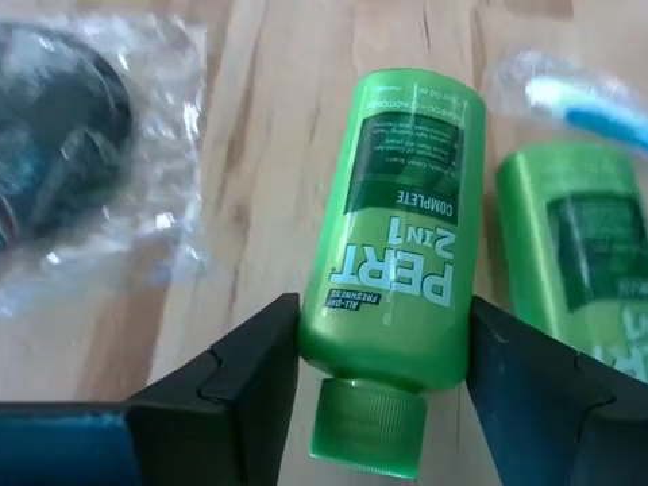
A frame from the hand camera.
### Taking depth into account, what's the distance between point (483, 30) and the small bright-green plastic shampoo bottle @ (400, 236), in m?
About 0.111 m apart.

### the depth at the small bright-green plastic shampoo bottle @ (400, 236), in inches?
It's 3.9 in away.

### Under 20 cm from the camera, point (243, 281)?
Yes.

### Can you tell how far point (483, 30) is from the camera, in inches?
Somewhere near 6.4 in.

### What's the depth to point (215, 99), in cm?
Roughly 14.3 cm from the viewpoint.

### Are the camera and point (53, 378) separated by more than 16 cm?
No.

